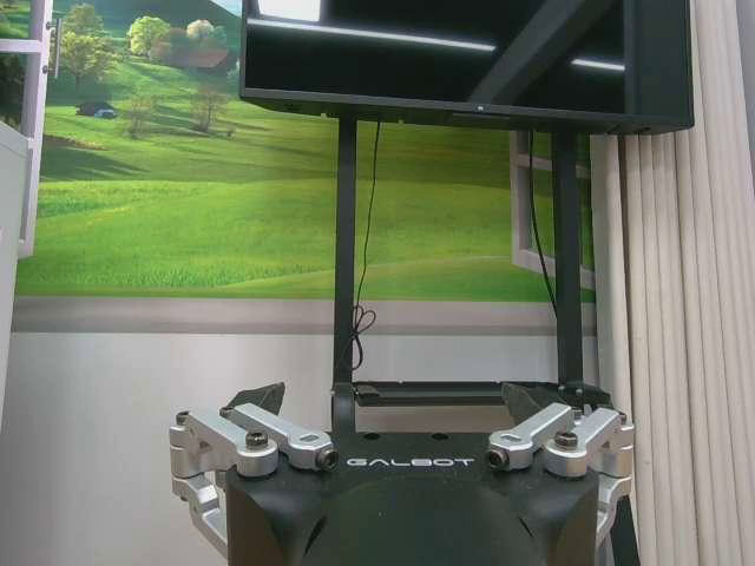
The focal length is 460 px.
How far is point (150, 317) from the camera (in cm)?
109.1
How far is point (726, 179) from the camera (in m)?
1.078
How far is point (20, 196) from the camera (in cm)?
84.5
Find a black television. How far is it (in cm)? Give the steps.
Pixel: (549, 65)
Opposite edges: (241, 66), (690, 66)
Size in the image = 690 - 241 = 449 px
True size: about 95.9 cm
Distance = focal length * true size / size in the image = 460 * 95.9 / 449 = 98.2 cm
